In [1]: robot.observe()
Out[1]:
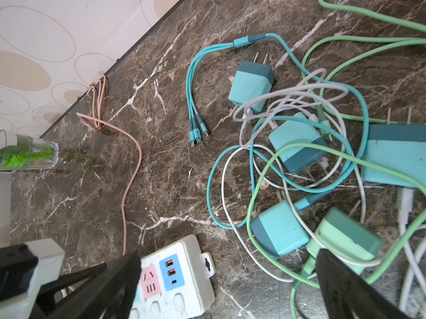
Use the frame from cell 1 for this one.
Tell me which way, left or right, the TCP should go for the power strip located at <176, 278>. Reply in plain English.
Compared with the jaws, the power strip located at <176, 278> is off to the left.
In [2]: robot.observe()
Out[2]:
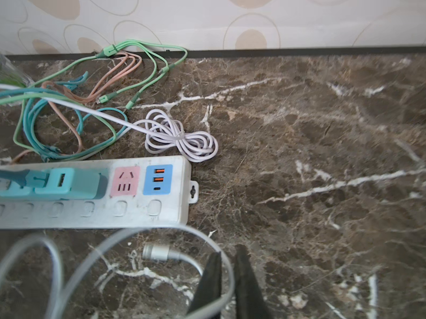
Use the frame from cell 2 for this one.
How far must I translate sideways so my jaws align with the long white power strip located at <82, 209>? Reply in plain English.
Relative to the jaws, the side-to-side position of the long white power strip located at <82, 209> is 6.8 in left.
